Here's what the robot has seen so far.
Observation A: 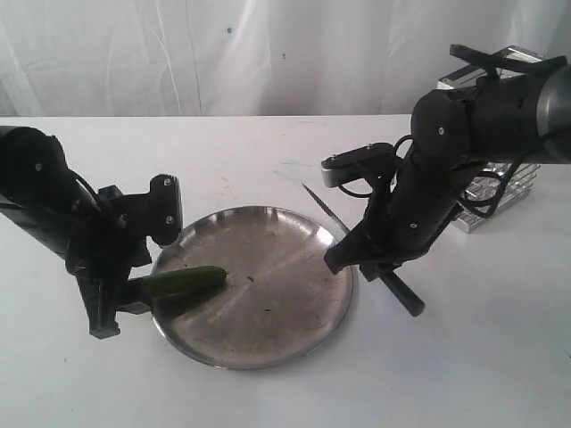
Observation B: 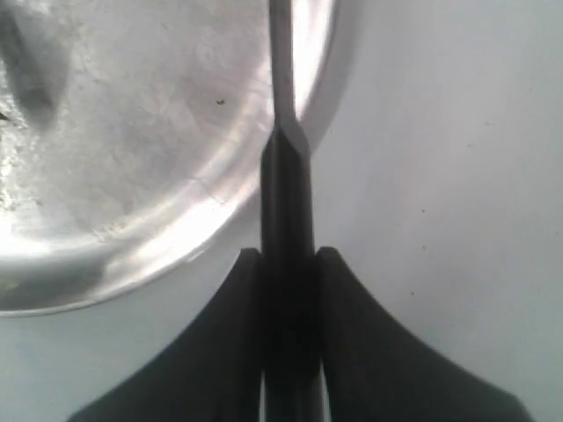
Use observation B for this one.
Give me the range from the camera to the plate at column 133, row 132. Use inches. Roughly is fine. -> 7
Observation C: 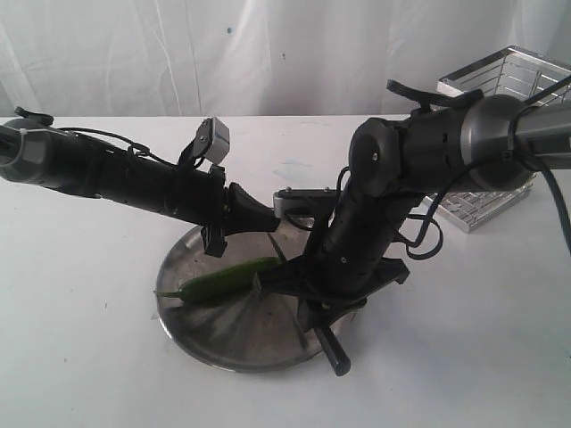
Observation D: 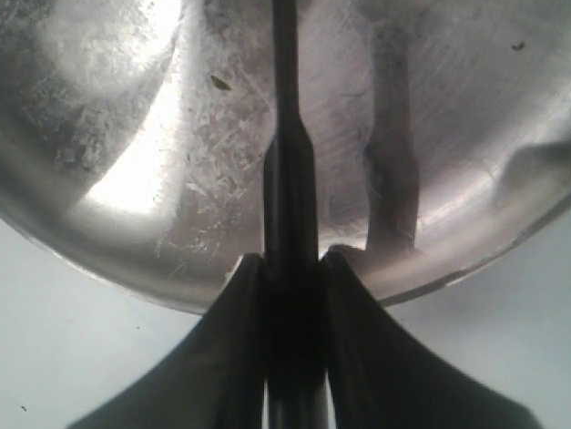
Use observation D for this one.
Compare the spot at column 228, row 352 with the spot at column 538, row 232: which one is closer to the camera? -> spot at column 228, row 352
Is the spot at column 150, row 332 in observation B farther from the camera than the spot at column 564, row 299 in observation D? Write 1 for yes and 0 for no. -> 1
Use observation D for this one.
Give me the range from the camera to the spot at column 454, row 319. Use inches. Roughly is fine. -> 6
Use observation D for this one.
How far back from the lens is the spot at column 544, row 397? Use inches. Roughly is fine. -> 6
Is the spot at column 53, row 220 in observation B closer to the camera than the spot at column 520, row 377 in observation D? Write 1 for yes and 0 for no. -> 0
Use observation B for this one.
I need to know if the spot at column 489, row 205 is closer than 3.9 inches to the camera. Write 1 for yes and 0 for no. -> 0
